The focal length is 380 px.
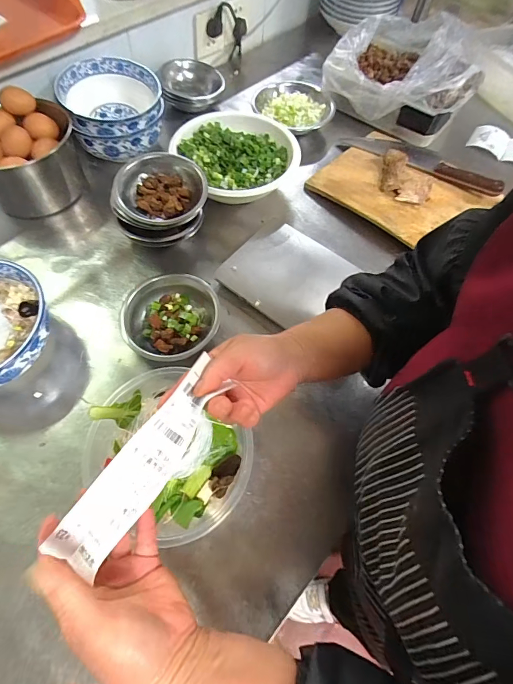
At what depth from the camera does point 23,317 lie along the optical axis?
0.457 m

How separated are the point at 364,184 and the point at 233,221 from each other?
24.5 centimetres

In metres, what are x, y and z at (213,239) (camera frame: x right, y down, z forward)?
(-0.072, -0.172, 0.605)

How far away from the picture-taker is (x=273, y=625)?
0.407m

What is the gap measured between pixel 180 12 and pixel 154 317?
0.655m

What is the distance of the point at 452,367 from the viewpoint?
25.6 centimetres

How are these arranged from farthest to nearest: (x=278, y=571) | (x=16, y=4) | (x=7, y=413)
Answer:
(x=16, y=4) → (x=7, y=413) → (x=278, y=571)

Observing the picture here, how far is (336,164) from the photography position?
0.676 m

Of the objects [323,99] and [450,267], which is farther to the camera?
[323,99]

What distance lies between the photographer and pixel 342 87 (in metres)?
0.723

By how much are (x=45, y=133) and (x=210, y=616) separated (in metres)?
0.708

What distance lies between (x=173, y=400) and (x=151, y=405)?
0.353ft

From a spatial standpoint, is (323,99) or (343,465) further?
(323,99)

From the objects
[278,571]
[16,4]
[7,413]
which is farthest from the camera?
[16,4]

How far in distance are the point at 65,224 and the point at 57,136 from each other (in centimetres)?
14.7

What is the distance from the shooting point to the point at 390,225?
23.99 inches

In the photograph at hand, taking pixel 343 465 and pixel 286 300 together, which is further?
pixel 286 300

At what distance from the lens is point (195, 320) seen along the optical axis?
1.701 ft

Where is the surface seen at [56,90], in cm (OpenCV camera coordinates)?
(-34.4, -43.1, 58.5)

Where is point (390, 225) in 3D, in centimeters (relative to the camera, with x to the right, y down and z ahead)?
(21.9, -19.3, 61.0)

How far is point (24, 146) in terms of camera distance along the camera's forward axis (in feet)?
1.803

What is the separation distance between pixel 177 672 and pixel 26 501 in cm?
27.8

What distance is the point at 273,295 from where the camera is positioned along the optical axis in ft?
1.829
